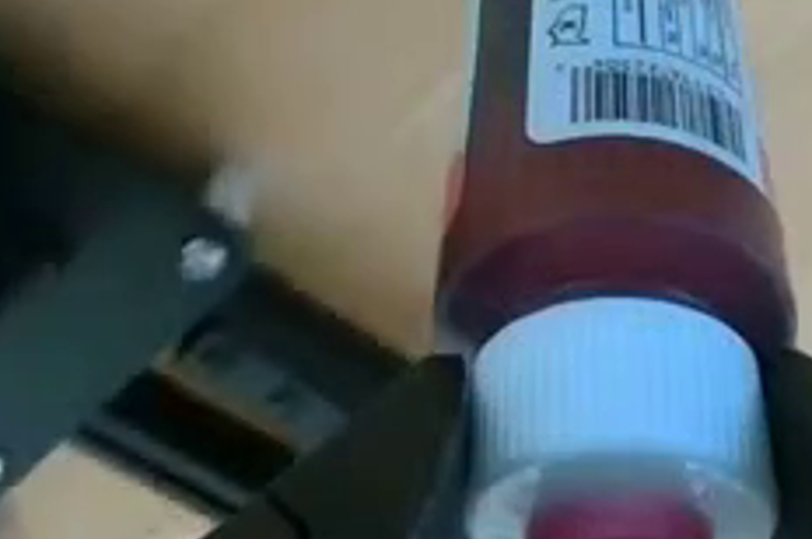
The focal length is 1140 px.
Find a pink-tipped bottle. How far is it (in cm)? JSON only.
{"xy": [614, 281], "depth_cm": 10.0}
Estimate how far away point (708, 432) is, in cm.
8.9
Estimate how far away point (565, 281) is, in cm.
10.1
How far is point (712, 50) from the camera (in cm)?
11.9
